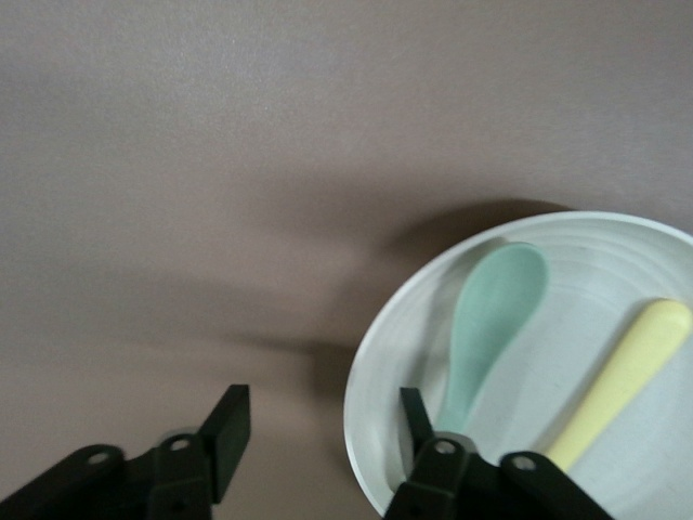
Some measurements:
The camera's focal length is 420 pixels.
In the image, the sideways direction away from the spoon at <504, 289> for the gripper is left.
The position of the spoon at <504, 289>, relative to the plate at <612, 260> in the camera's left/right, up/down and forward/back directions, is 5.6 cm left, 1.4 cm down and 0.7 cm back.
